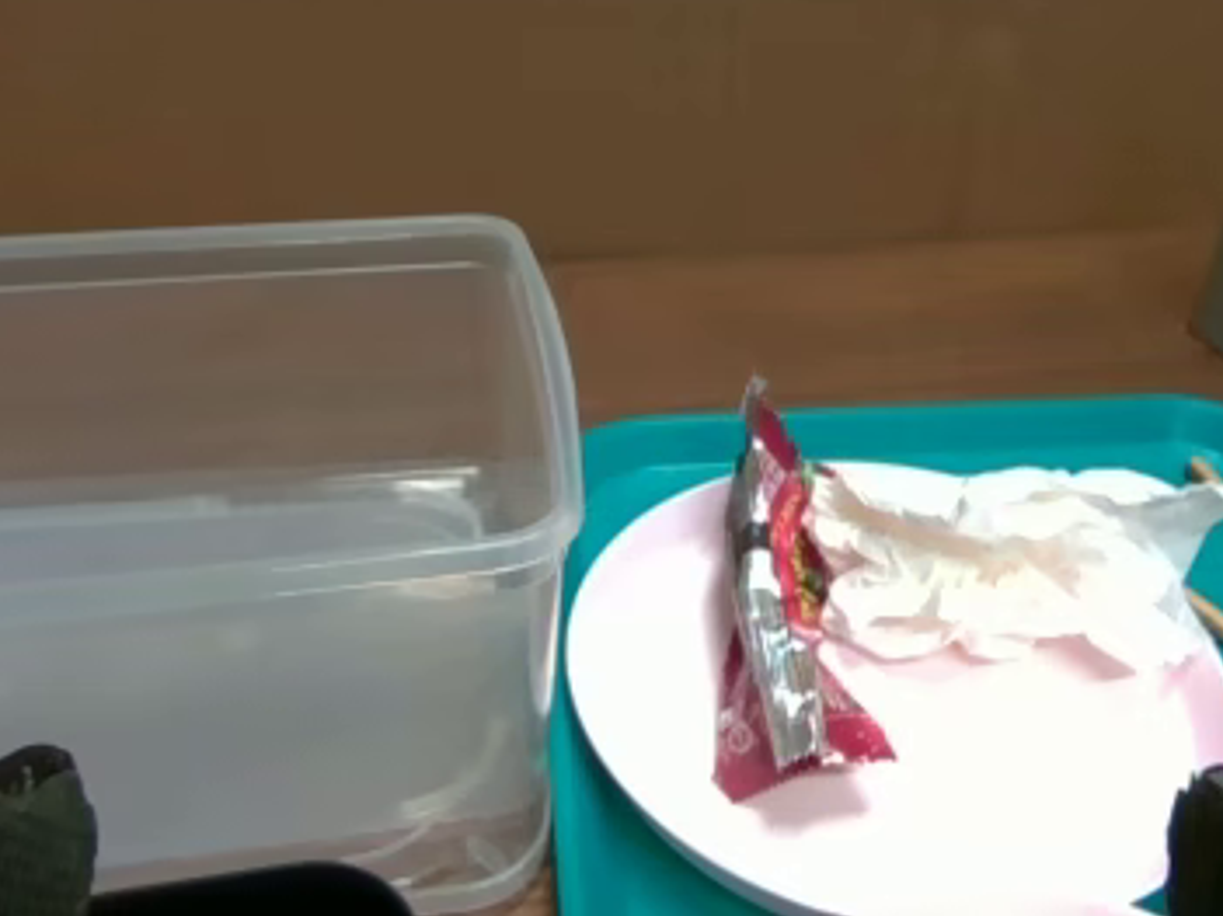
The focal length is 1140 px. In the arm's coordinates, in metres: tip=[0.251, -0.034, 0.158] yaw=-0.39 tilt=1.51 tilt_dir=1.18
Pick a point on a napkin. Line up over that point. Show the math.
Napkin: pixel (994, 562)
Where the gripper would land: below the image
Gap right in the image: about 0.112 m
Gap up in the image: about 0.214 m
Image right, in the arm's axes = (cos(yaw), sin(yaw)) = (cos(-0.39), sin(-0.39)) = (0.925, -0.380)
Image up, in the arm's axes = (-sin(yaw), cos(yaw)) = (0.380, 0.925)
Move = gap right * image right + gap up * image up = 0.112 * (0.925, -0.380) + 0.214 * (0.380, 0.925) = (0.185, 0.155) m
Goal = tip + move = (0.251, -0.034) + (0.185, 0.155) = (0.436, 0.121) m
Distance to move = sqrt(0.185^2 + 0.155^2) = 0.241 m
Lined up before the move (within 0.02 m)? 0.241 >= 0.02, so no
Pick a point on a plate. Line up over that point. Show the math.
Plate: pixel (1057, 743)
Where the gripper would land: below the image
Gap right in the image: about 0.122 m
Gap up in the image: about 0.165 m
Image right, in the arm's axes = (cos(yaw), sin(yaw)) = (cos(-0.39), sin(-0.39)) = (0.925, -0.380)
Image up, in the arm's axes = (-sin(yaw), cos(yaw)) = (0.380, 0.925)
Move = gap right * image right + gap up * image up = 0.122 * (0.925, -0.380) + 0.165 * (0.380, 0.925) = (0.176, 0.106) m
Goal = tip + move = (0.251, -0.034) + (0.176, 0.106) = (0.427, 0.072) m
Distance to move = sqrt(0.176^2 + 0.106^2) = 0.205 m
Lined up before the move (within 0.02 m)? 0.205 >= 0.02, so no
